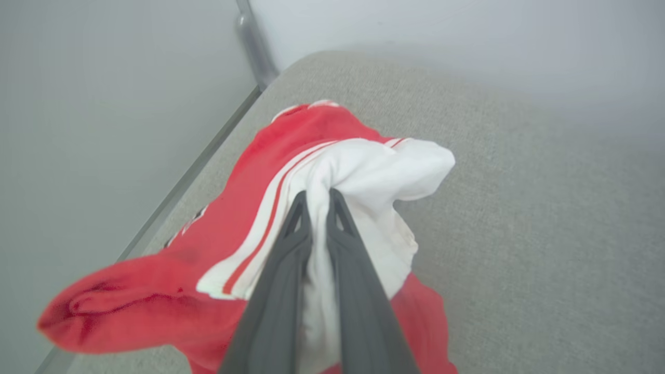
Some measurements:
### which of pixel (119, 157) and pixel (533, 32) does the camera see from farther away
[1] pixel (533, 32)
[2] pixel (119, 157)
2

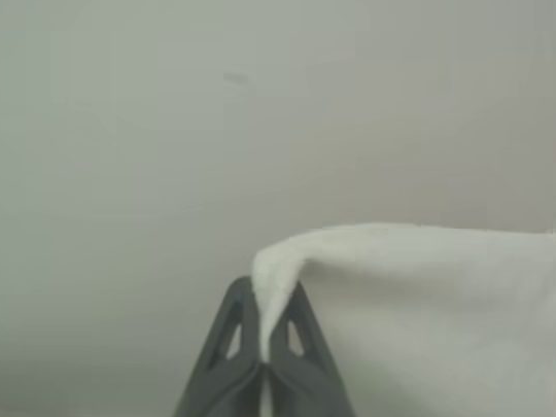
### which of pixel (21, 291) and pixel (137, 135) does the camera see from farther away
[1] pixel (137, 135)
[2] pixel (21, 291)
2

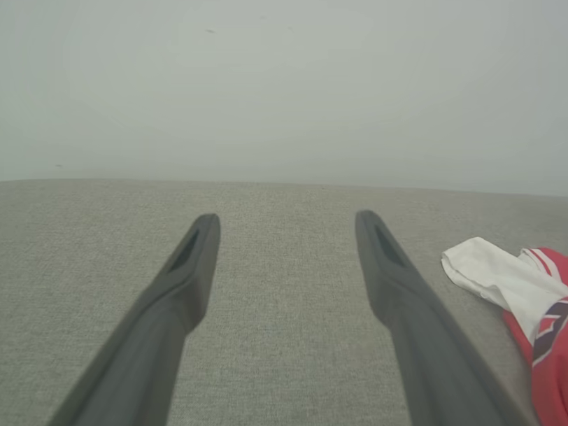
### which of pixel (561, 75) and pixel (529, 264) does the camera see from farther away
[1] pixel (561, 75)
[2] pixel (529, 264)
1

